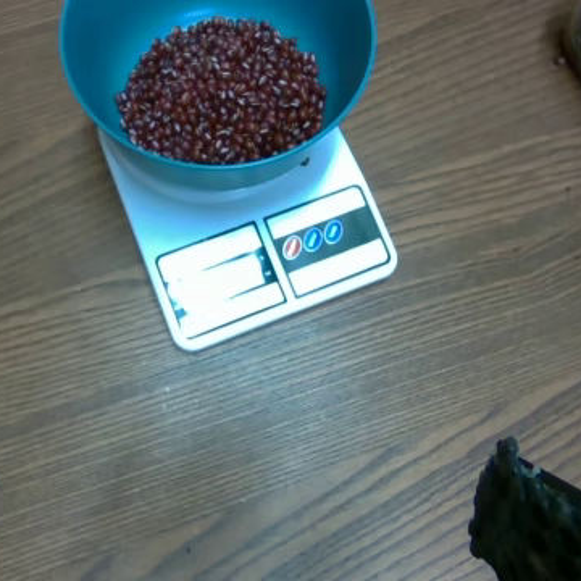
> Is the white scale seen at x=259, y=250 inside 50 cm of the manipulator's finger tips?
yes
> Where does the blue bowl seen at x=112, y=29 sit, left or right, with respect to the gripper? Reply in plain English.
Pretty sure it's left.
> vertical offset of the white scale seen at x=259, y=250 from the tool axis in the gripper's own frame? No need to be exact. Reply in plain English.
You'd move 5 cm down.
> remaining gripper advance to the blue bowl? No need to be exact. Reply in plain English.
Roughly 28 cm.
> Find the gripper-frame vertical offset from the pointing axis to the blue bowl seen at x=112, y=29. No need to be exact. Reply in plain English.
It's 8 cm up.
